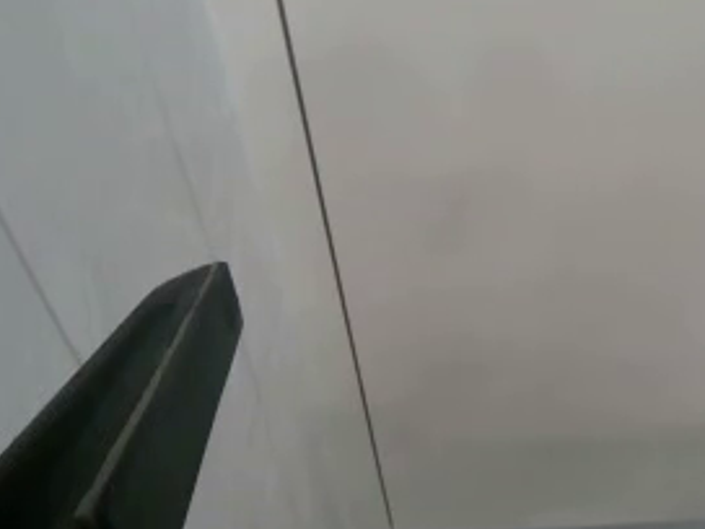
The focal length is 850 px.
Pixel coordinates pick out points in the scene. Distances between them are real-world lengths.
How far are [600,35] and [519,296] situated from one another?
0.718 feet

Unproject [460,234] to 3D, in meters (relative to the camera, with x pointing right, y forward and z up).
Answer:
(0.080, 0.625, 0.022)

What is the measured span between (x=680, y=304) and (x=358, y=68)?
0.317 meters

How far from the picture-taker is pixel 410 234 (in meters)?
0.628

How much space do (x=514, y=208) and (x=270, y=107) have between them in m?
0.181

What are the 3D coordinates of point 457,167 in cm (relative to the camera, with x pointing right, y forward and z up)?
(7.3, 59.0, 6.7)

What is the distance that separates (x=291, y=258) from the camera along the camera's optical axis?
2.113 ft

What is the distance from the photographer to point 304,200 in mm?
615

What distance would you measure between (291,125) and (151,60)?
0.431ft

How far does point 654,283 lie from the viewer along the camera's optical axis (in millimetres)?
643

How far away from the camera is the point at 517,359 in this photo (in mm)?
704

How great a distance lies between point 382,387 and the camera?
0.731 meters

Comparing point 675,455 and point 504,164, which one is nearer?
point 504,164

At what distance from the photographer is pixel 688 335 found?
2.213 ft

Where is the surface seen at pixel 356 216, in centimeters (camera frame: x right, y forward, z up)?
(0.4, 62.2, 3.4)

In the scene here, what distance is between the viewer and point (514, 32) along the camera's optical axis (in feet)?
1.727

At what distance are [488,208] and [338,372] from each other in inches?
7.88

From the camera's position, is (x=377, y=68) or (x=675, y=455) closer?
(x=377, y=68)

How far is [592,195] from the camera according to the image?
59.4 centimetres

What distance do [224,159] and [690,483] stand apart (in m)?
0.569
